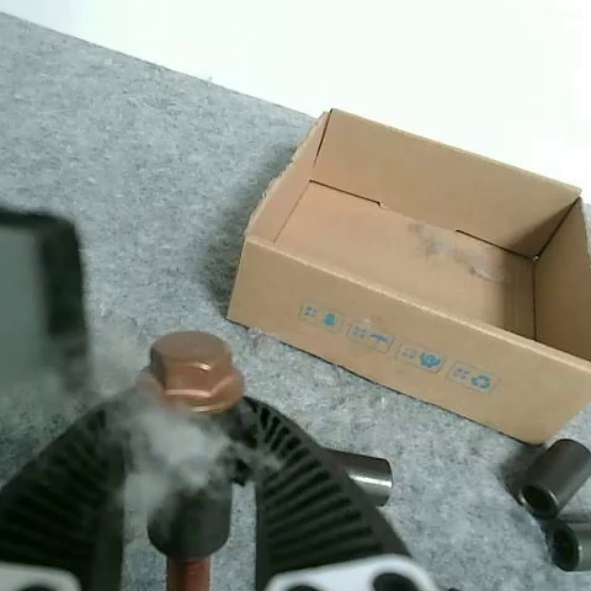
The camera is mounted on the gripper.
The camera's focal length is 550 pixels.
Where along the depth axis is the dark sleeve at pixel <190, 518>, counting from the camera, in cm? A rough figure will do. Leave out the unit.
11
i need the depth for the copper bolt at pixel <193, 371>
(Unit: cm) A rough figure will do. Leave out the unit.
10
